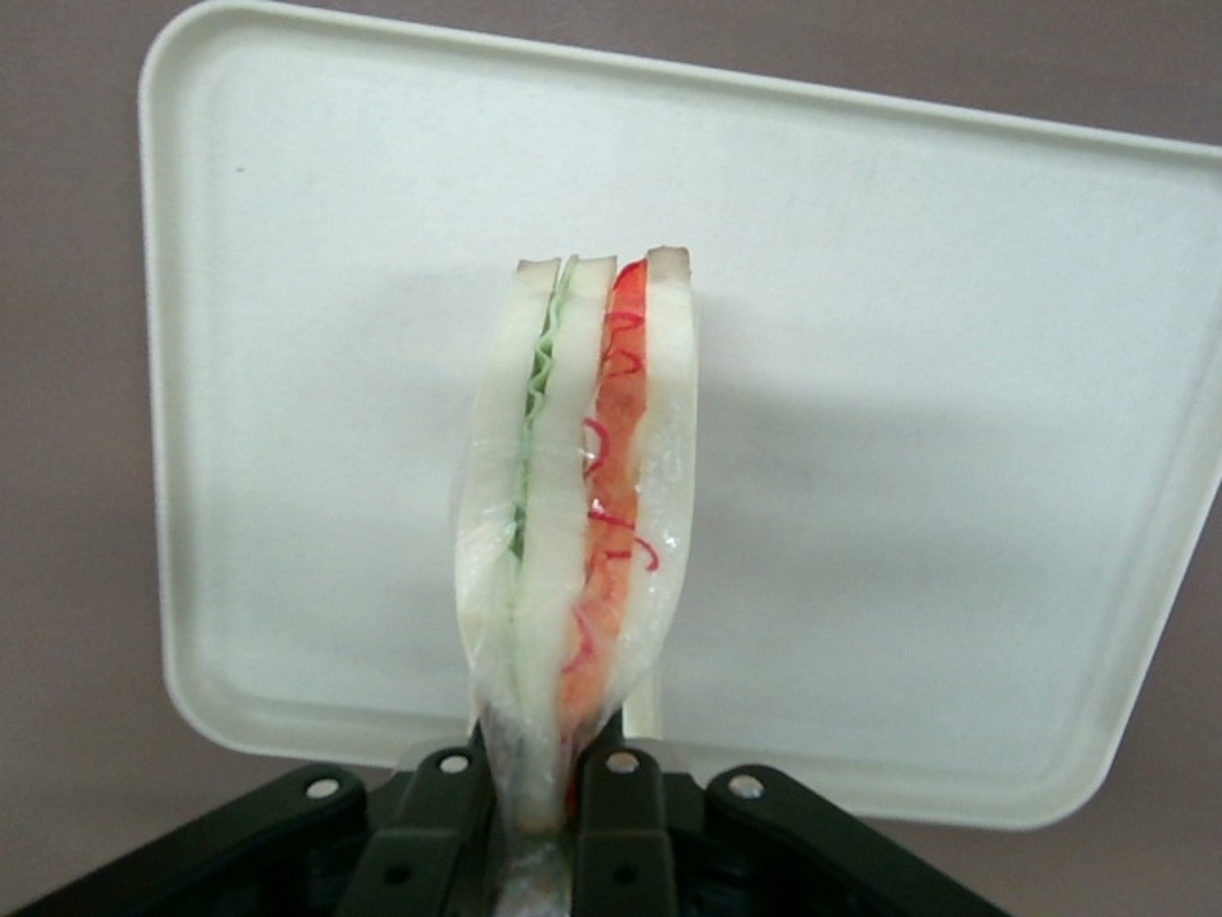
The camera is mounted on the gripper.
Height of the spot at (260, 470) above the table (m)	0.000
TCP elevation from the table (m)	0.120
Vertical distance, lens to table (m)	0.263
